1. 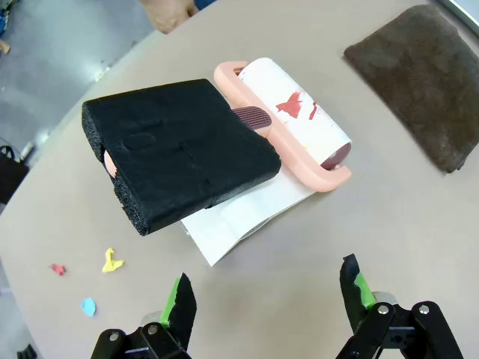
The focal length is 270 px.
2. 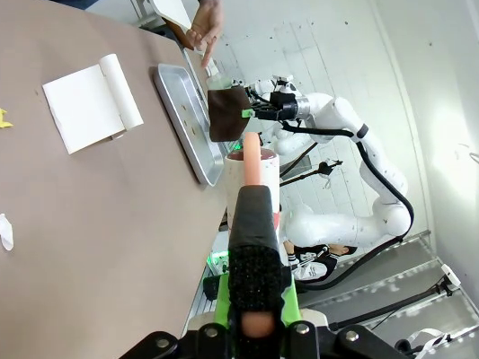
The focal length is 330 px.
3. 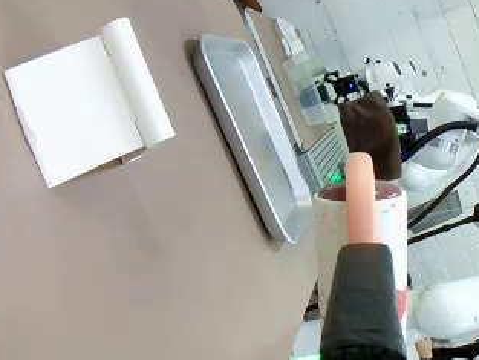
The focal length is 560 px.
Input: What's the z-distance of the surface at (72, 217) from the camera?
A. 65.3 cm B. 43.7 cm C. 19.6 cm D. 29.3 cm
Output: B
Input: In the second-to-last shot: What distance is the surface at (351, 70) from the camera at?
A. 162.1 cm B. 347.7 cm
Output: B
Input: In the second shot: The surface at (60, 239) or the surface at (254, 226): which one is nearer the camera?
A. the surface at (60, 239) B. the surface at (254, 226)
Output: B
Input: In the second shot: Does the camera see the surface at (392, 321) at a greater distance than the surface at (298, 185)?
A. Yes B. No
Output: B
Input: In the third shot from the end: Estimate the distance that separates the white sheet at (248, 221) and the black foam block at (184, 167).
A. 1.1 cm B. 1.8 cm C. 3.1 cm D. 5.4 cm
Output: D
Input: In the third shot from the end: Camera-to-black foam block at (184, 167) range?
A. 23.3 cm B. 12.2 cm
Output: B
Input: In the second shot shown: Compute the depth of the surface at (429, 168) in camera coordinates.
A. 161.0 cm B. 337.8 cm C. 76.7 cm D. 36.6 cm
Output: B
